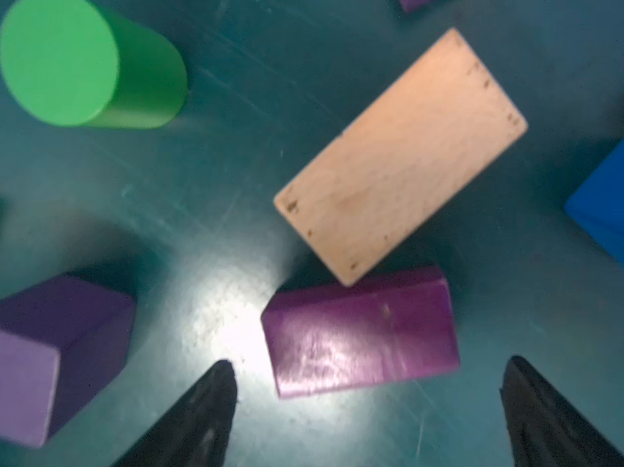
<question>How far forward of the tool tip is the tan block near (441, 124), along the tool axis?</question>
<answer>~0.5 in</answer>
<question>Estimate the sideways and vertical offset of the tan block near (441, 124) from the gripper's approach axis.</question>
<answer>0.7 in right; 2.7 in up</answer>
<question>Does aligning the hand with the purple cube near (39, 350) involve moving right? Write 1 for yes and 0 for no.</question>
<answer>0</answer>
